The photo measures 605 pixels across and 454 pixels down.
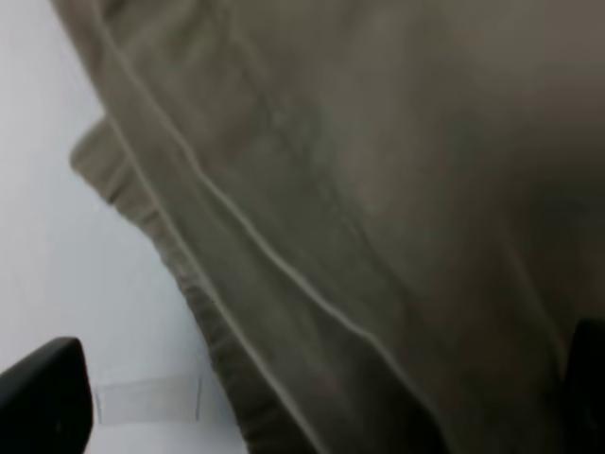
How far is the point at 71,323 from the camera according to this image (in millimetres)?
174

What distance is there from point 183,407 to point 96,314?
0.132ft

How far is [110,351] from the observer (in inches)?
6.99

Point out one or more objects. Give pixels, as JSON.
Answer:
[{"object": "jeans", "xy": [359, 207]}]

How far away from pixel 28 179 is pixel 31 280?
0.03 m

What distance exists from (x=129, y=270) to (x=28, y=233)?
0.099 feet

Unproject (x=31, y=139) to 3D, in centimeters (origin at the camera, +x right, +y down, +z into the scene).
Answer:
(-7.7, -2.4, 16.6)

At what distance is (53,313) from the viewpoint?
0.17 metres

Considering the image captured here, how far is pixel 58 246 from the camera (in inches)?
6.71

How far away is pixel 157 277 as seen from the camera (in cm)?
17.7

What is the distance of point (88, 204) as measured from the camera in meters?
0.17

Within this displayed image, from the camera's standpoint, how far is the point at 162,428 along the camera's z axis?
18.4cm

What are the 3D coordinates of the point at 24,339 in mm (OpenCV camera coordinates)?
(-82, 34, 172)

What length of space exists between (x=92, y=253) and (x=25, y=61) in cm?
5.7

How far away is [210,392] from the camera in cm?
18.4
